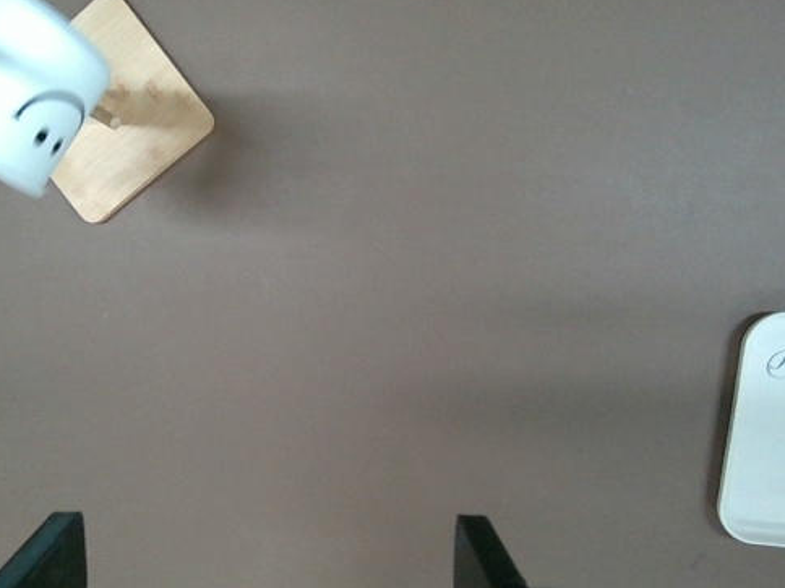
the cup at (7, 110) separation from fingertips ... 269 mm.
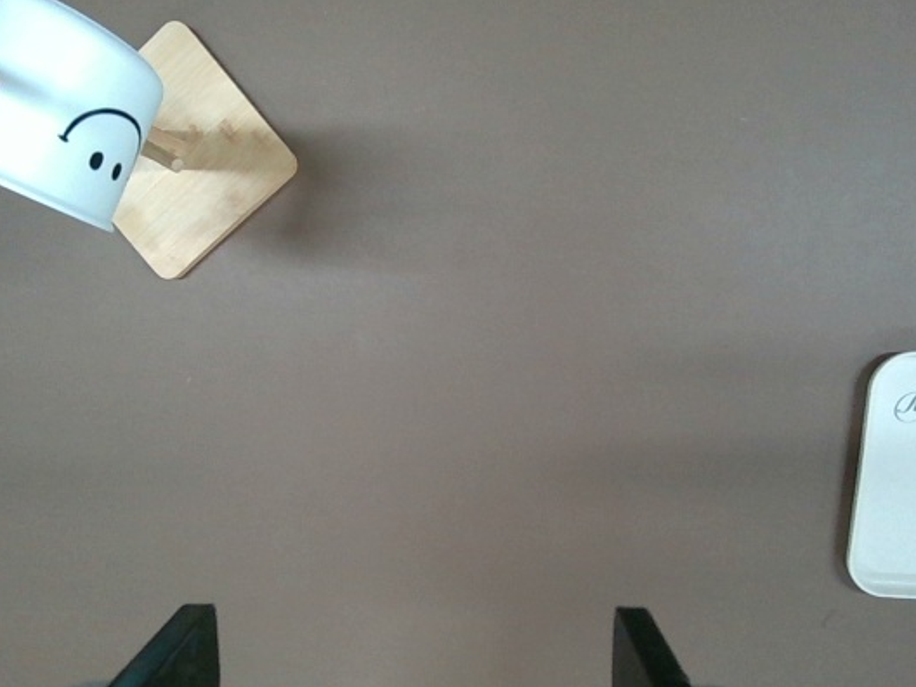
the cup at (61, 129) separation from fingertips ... 291 mm.
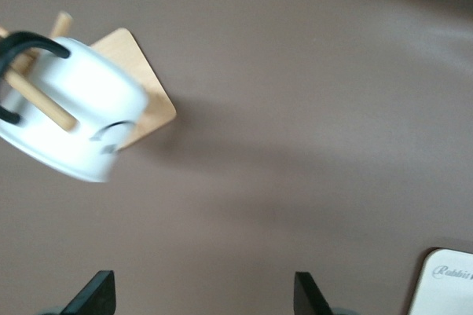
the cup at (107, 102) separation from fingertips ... 154 mm.
